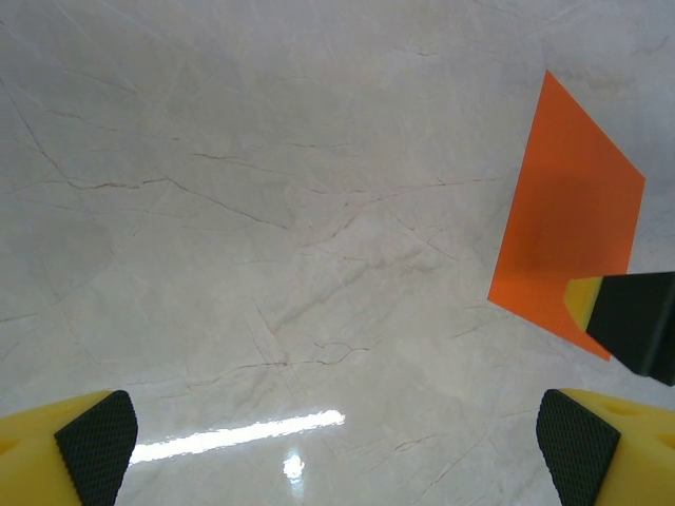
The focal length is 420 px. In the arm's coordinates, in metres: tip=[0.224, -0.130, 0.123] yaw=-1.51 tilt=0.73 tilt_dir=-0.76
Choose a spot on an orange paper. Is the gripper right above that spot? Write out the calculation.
Orange paper: at (575, 208)
Going straight down, the gripper lands at: (198, 338)
Error right in the image ≈ 0.312 m
Error up in the image ≈ 0.078 m
Image right, in the arm's axes = (cos(yaw), sin(yaw)) = (cos(-1.51), sin(-1.51)) = (0.061, -0.998)
Image up, in the arm's axes = (-sin(yaw), cos(yaw)) = (0.998, 0.061)
Move = error right * image right + error up * image up = 0.312 * (0.061, -0.998) + 0.078 * (0.998, 0.061) = (0.097, -0.307) m
Target = tip + move = (0.224, -0.130) + (0.097, -0.307) = (0.321, -0.437) m
Length of the move = sqrt(0.097^2 + (-0.307)^2) = 0.322 m
Lined up (within 0.02 m)? 0.322 >= 0.02, so no
